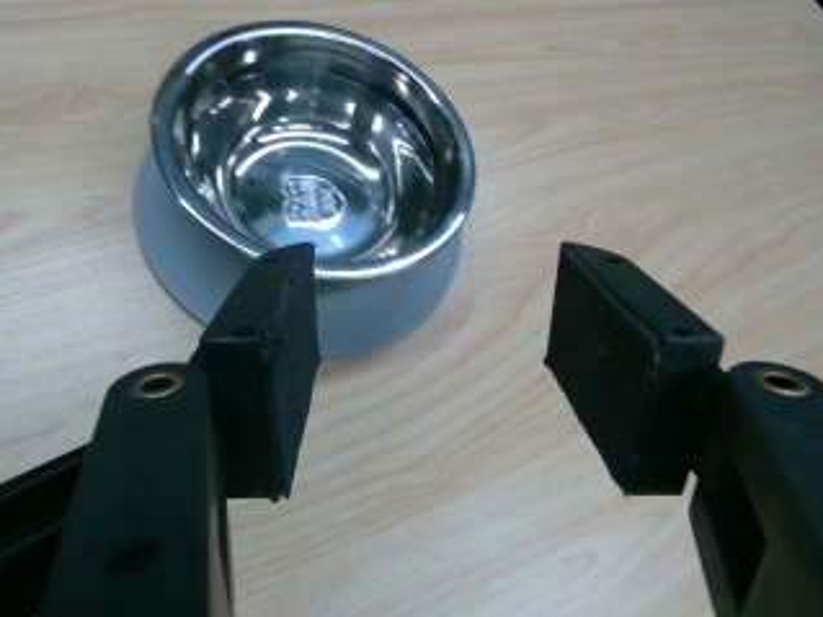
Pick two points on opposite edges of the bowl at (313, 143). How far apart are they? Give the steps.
Physical size ≈ 13.1 cm
Opposite edges: (152, 117), (458, 242)
Size in the image = √((458 − 152)² + (242 − 117)²) = 331 px
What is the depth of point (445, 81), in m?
0.348
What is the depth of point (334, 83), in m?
0.278
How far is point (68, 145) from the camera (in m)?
0.259
